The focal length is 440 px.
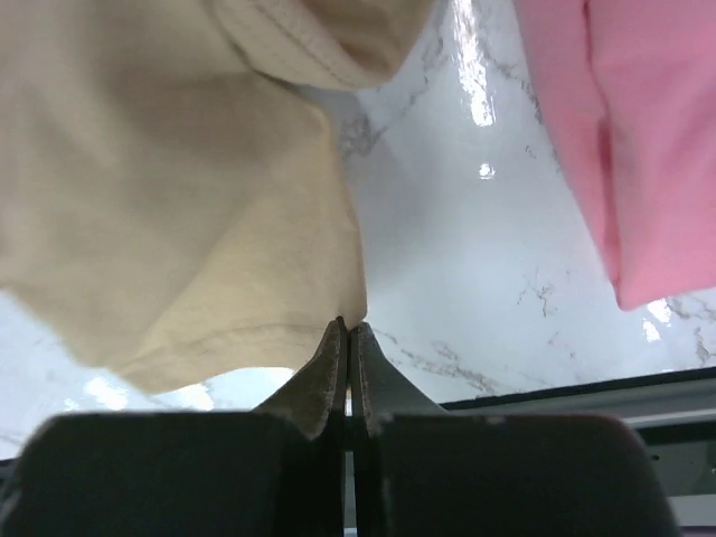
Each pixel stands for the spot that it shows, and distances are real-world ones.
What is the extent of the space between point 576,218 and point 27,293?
0.779 feet

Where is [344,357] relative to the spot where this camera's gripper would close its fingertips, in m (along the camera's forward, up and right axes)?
(-0.039, -0.001, -0.001)

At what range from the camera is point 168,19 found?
0.408ft

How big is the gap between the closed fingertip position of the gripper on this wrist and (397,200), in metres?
0.051

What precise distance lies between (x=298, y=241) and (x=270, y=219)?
1.4 cm

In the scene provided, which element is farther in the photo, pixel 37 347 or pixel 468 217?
pixel 37 347

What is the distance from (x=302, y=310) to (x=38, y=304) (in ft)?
0.411

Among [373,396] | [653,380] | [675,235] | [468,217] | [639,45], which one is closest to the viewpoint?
[373,396]

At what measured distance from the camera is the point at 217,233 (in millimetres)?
174

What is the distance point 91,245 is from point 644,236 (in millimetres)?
206

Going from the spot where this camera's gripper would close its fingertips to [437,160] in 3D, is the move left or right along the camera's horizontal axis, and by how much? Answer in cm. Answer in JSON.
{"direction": "right", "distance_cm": 3.0}

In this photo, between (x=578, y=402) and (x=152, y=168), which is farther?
(x=578, y=402)

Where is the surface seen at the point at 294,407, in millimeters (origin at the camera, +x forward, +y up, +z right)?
(79, -25, -11)

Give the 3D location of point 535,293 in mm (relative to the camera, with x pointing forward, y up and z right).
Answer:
(187, -10, 77)

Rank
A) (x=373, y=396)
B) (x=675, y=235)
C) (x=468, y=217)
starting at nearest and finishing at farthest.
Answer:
(x=373, y=396) → (x=675, y=235) → (x=468, y=217)

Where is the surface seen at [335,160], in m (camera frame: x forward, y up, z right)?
(0.151, 0.038, -0.007)

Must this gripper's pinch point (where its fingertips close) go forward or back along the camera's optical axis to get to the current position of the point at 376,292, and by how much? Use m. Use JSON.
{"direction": "forward", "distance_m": 0.044}

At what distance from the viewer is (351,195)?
16.1 centimetres

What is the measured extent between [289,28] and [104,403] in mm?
251

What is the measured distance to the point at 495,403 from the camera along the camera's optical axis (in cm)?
24.1

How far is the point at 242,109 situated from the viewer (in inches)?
5.56

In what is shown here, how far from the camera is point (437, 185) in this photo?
15.6 centimetres

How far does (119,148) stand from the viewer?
151mm

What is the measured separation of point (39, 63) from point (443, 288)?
16.3 centimetres

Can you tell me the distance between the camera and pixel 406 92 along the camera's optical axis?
0.136 m

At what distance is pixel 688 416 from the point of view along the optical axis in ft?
0.775

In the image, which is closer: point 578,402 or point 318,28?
point 318,28
